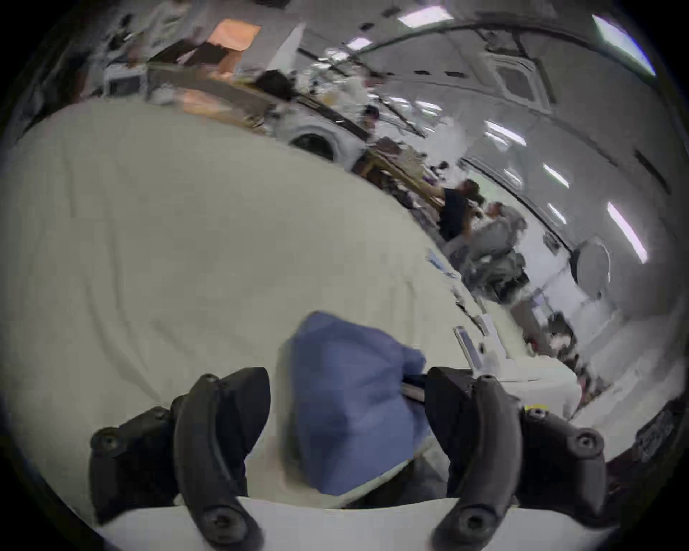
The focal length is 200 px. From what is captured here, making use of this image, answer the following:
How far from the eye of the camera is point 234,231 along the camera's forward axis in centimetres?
25.4

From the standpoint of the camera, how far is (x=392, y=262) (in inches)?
19.89

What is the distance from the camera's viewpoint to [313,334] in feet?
0.713

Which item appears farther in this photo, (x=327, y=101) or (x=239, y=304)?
(x=327, y=101)

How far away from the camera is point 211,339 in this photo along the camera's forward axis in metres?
0.150

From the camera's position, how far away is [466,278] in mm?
1360

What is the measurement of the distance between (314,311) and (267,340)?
77 mm

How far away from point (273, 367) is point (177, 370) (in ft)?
0.287

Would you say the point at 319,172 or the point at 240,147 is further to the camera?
the point at 319,172

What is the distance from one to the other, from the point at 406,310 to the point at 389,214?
59.6 centimetres

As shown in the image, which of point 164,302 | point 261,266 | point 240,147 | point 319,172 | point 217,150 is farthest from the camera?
point 319,172

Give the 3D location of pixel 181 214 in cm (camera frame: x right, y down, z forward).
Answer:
(-21.8, -8.3, 20.8)

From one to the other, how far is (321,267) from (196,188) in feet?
0.830

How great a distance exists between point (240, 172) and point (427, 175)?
194.7 cm

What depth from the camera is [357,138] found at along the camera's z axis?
1174 millimetres

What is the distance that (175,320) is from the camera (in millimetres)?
137

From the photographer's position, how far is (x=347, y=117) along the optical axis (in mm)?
1054

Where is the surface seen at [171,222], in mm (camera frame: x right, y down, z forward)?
(-218, -68, 190)

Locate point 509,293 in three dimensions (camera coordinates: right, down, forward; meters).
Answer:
(5.463, 0.563, 5.353)

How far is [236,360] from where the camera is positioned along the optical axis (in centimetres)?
15.4

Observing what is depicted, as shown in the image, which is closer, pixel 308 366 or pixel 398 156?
pixel 308 366

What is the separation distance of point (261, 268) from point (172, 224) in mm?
134

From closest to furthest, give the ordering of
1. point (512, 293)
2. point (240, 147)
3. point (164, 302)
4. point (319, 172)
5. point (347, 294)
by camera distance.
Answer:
point (164, 302)
point (347, 294)
point (240, 147)
point (319, 172)
point (512, 293)
